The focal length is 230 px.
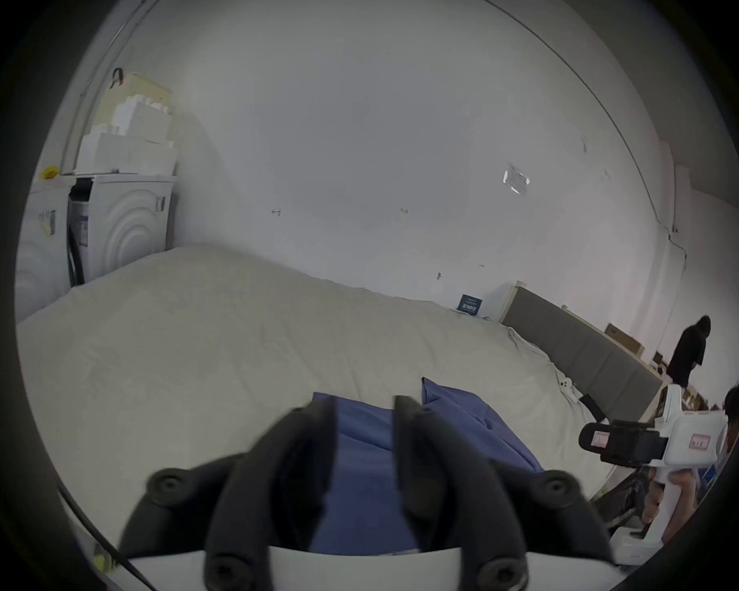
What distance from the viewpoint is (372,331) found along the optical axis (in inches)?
30.01

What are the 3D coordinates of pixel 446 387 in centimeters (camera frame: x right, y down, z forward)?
(21.1, 25.1, 57.4)

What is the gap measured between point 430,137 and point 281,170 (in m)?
0.815

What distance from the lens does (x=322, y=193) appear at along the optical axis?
1.077m

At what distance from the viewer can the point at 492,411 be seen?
51.2cm

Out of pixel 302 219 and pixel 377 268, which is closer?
pixel 302 219

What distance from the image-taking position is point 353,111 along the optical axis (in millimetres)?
936

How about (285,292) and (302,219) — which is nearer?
(285,292)

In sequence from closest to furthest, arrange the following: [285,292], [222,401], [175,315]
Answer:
[222,401] → [175,315] → [285,292]

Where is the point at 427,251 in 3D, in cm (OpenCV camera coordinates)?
(33.3, -25.4, 127.7)

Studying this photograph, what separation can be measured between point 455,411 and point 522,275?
4.655 ft

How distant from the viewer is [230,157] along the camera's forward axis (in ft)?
3.012

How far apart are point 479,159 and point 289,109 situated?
3.612 feet

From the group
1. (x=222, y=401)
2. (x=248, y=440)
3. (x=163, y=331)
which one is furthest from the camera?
(x=163, y=331)

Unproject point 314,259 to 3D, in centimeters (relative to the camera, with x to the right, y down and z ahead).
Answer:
(-29.1, -19.3, 118.9)

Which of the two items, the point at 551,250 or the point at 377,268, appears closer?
the point at 377,268

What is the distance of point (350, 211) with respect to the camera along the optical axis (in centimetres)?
113.3

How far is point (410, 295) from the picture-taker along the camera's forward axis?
1.353 meters

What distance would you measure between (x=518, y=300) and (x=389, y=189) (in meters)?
1.084

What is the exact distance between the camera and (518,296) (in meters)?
1.338

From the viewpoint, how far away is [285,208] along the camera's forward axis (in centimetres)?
107.2

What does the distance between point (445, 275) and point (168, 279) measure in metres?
1.370

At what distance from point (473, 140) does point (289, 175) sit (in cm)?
107.0
